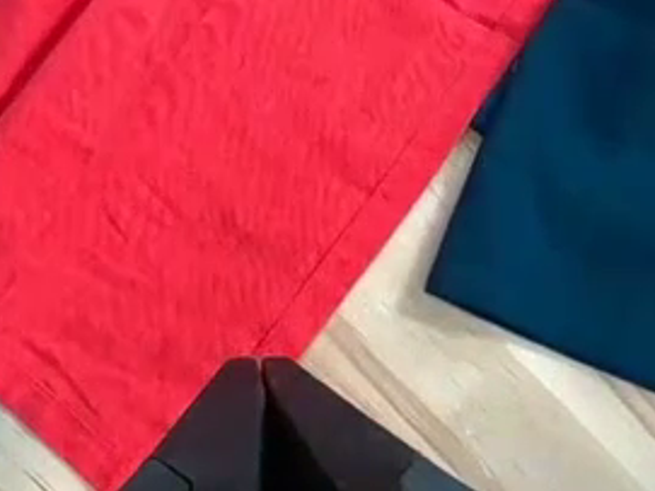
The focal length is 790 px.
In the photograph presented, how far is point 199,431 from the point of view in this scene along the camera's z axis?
0.259 ft

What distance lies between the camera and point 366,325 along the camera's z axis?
0.956 ft

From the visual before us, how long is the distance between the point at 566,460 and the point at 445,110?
5.16 inches

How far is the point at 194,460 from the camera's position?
0.237ft

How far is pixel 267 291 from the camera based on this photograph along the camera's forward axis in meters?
0.29

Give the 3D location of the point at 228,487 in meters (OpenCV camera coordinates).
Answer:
(-0.009, 0.021, 0.067)

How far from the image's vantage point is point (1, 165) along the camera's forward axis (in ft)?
0.92

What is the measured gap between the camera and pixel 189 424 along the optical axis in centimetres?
8.1

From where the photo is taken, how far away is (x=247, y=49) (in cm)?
29.8

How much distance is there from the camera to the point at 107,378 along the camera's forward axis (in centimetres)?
28.2

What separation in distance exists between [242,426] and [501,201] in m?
0.23

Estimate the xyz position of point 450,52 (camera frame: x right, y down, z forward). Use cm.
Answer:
(4.4, -7.1, 30.3)

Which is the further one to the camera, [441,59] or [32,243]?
[441,59]

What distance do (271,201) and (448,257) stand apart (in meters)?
0.07

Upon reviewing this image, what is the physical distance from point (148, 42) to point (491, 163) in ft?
0.44
